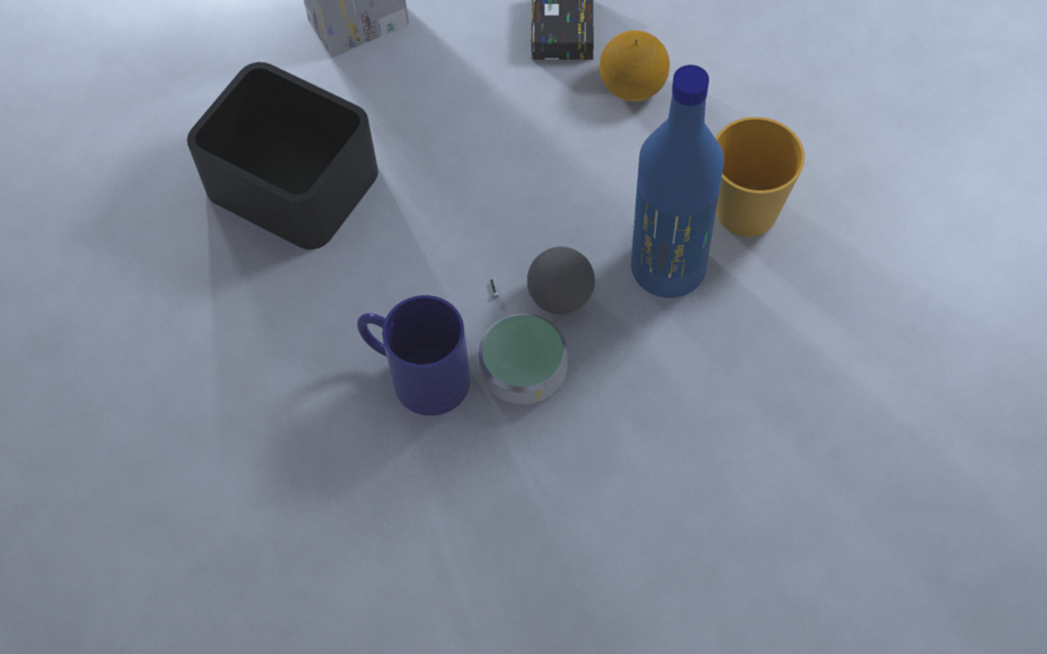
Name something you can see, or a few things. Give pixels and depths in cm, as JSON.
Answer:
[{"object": "mug", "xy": [423, 342], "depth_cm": 143.6}, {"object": "cup", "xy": [757, 167], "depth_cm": 150.4}]

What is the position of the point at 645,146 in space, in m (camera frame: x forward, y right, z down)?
(1.319, 0.109, -0.161)

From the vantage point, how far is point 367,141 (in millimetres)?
1486

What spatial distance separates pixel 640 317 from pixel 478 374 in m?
0.171

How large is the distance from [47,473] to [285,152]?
414mm

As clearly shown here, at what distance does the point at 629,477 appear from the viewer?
1.381 m

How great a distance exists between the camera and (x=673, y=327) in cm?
145.5

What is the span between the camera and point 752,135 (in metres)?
1.468

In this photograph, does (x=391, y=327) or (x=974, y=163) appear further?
(x=974, y=163)

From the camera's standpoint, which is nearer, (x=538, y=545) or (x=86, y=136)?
(x=538, y=545)

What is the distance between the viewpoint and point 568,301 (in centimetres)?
142.0

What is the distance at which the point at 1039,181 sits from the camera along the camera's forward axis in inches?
60.09

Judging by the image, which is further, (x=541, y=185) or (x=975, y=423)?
(x=541, y=185)

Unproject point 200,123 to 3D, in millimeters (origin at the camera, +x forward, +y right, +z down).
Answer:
(1477, -322, -203)

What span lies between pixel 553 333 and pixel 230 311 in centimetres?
32.8

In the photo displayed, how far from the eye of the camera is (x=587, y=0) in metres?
1.618

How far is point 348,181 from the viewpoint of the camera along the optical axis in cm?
148.6

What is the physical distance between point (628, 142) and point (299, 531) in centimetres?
53.6
